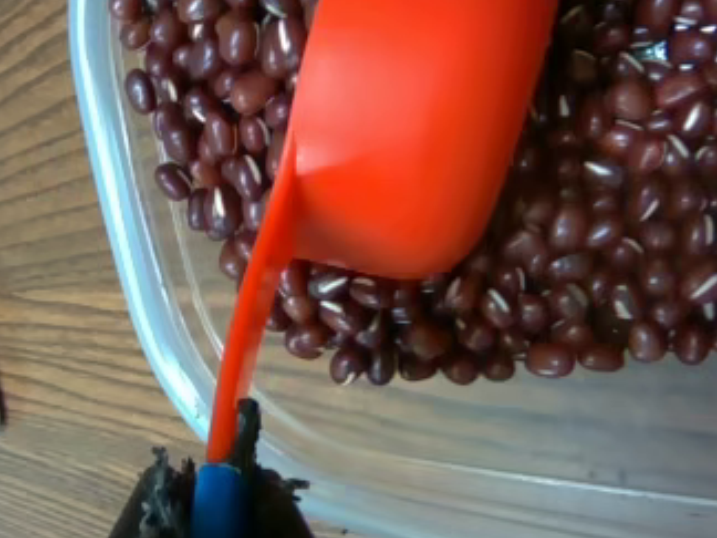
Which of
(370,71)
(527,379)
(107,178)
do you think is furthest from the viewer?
(527,379)

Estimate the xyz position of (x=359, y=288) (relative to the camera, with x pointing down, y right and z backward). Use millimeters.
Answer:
(3, 0, -131)

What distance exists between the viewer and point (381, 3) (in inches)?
3.76

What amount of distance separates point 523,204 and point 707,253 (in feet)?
0.094

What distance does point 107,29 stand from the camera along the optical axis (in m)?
0.111

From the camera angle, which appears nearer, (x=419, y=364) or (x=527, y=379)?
(x=419, y=364)

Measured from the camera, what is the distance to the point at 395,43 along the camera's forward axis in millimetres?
95

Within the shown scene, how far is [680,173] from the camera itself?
12.5 centimetres

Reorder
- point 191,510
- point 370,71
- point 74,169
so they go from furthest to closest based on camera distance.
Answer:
point 74,169
point 370,71
point 191,510

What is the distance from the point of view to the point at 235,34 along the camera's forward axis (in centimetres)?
11.6

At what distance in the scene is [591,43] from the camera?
0.410 feet

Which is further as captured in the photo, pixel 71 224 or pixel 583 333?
pixel 71 224

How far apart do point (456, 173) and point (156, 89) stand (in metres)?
0.054

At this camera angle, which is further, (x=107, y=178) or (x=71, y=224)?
(x=71, y=224)

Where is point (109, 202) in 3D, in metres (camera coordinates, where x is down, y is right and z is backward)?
(-0.011, -0.043, -0.119)

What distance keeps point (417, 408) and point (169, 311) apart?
8.6 centimetres

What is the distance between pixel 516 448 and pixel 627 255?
68mm

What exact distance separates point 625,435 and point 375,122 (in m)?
0.104

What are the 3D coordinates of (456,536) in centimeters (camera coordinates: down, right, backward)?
(6.9, 2.4, -19.4)

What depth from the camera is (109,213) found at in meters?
0.119

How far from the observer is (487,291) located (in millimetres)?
131

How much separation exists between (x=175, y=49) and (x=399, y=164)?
0.047 meters

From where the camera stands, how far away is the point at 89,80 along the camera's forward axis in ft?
0.371
